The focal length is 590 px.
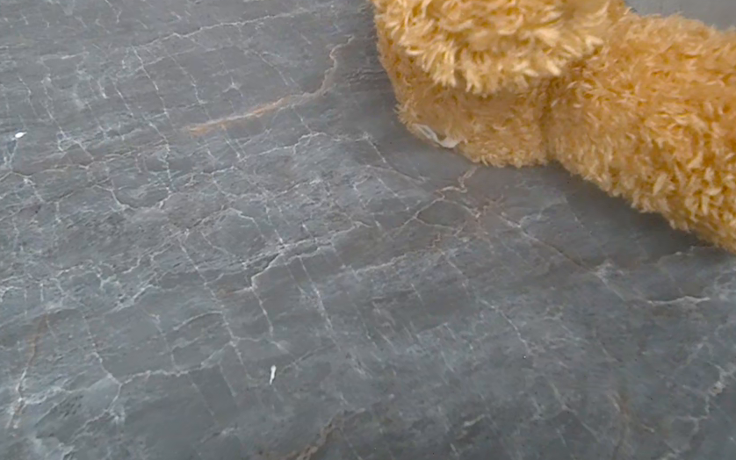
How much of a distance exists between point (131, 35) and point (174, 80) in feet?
0.175

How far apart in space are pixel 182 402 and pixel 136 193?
100 mm

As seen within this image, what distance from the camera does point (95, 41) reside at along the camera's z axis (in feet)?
1.086

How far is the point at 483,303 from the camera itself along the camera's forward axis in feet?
0.767

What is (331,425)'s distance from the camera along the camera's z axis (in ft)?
0.648

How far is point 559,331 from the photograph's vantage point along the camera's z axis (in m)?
0.228

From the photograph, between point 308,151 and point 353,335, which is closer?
point 353,335

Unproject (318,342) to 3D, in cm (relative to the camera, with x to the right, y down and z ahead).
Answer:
(-1.9, 3.8, 21.6)

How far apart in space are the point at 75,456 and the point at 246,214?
0.354ft

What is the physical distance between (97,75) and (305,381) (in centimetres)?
20.7

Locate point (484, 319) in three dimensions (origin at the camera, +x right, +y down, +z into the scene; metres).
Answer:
(0.043, 0.031, 0.229)

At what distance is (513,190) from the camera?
276mm

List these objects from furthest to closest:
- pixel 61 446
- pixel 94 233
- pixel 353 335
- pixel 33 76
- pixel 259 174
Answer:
pixel 33 76 > pixel 259 174 > pixel 94 233 > pixel 353 335 > pixel 61 446

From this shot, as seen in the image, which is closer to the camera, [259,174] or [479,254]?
[479,254]

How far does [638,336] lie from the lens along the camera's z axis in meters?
0.230

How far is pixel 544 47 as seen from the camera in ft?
0.478

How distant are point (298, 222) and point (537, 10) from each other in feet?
0.470

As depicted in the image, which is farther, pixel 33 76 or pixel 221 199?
pixel 33 76

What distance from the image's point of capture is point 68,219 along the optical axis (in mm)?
243

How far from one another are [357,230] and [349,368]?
0.061 meters

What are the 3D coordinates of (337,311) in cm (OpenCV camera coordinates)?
(-1.3, 2.8, 22.6)

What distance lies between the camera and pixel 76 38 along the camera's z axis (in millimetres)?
331

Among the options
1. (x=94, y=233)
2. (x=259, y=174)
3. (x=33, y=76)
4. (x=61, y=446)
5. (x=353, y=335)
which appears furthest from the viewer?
(x=33, y=76)
